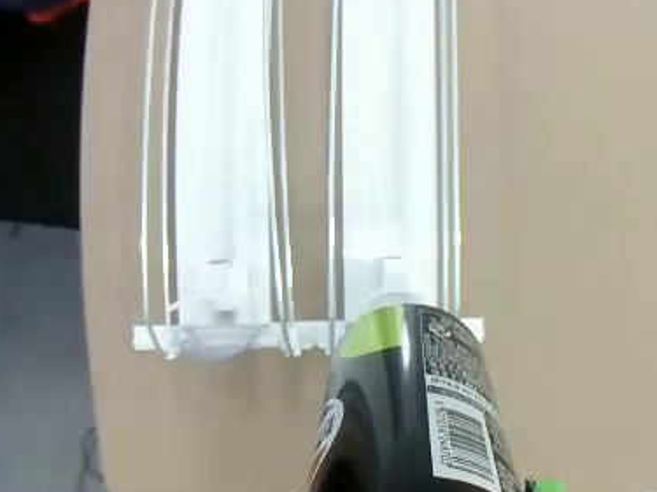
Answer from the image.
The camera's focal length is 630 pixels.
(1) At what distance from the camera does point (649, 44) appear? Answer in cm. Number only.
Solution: 43.3
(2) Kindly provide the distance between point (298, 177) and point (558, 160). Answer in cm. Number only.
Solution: 18.6
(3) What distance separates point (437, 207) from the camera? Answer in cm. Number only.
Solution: 43.6
